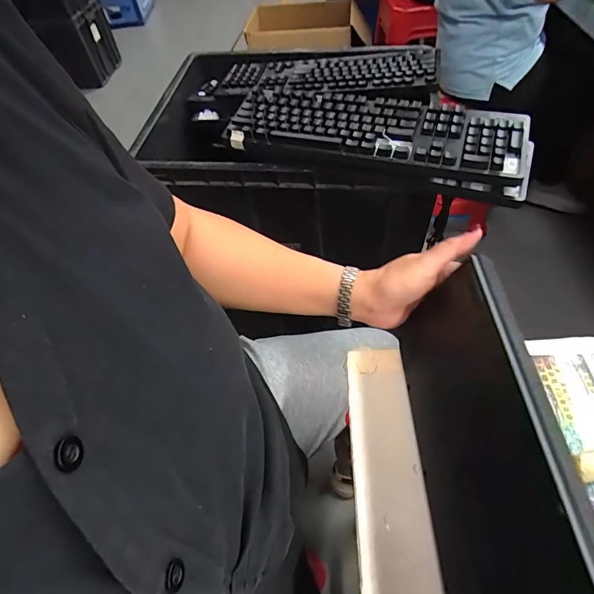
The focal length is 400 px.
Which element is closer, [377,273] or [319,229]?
[377,273]

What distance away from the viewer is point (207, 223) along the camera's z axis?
1.394ft

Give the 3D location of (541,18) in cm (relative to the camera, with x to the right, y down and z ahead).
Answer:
(59.8, -68.0, 97.1)

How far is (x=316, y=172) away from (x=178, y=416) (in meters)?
0.515

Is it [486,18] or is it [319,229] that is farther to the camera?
[486,18]

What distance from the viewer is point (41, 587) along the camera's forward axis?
128 millimetres

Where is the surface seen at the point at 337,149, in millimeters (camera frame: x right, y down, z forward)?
(61, -216, 591)

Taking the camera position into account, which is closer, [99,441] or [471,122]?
[99,441]

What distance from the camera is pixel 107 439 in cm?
16.0

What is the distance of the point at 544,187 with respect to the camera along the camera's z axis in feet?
5.185

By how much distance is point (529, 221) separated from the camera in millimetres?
1646

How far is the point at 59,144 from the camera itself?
0.198m

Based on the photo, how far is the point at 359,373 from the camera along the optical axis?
0.445m

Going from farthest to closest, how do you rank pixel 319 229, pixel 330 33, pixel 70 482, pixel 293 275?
pixel 330 33, pixel 319 229, pixel 293 275, pixel 70 482

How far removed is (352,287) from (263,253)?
102 millimetres

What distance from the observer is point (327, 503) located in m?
0.977

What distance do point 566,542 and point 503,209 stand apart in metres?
1.570

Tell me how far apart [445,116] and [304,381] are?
44.5 centimetres

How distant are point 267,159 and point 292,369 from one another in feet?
1.084

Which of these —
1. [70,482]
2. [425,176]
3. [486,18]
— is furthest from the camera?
[486,18]

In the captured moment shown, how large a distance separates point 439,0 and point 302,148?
3.182 ft

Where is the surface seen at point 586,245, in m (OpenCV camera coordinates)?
(1.161, -0.206, 1.561)

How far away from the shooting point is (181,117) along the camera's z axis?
887mm
